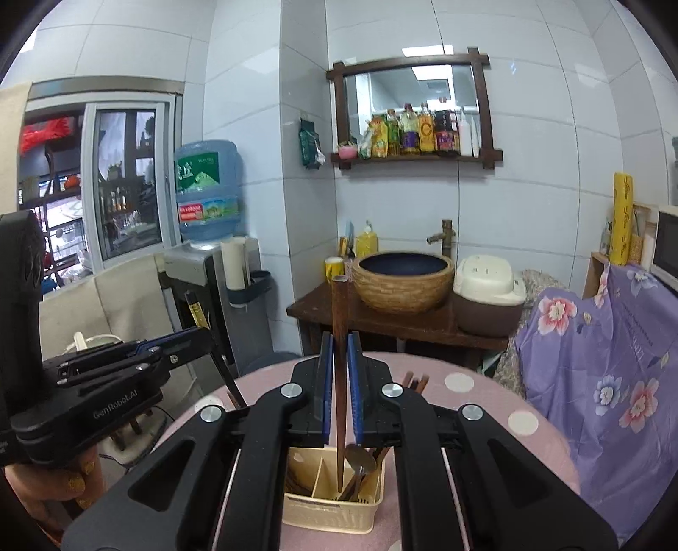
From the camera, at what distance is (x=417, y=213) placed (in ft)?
3.670

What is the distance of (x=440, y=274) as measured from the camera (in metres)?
0.807

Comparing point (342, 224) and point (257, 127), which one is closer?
point (257, 127)

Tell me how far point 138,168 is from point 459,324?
1414 mm

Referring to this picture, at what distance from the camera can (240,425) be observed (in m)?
0.066

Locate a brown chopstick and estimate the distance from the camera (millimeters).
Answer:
[339,322], 118 millimeters

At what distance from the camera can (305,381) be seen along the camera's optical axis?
8.7 cm

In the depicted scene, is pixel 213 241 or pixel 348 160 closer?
pixel 213 241

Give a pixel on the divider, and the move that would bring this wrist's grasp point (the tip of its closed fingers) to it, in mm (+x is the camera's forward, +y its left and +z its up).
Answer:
[318,477], offset (94, 24, -189)

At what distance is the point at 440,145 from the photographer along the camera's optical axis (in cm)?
87.9

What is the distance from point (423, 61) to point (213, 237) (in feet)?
3.808

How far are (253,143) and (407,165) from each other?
67.0 centimetres

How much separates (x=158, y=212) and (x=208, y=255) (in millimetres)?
427

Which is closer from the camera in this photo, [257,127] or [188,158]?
[188,158]

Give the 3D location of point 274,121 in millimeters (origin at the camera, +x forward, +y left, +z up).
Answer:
(839, 245, 569)

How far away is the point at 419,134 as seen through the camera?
92.8 cm

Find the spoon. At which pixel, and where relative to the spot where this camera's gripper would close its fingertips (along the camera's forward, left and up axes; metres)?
(359, 460), offset (0.088, -0.020, -0.155)

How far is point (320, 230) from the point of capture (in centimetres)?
116.8

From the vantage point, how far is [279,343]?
117.0cm

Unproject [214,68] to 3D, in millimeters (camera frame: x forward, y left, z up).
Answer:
(880, 622, 1016)
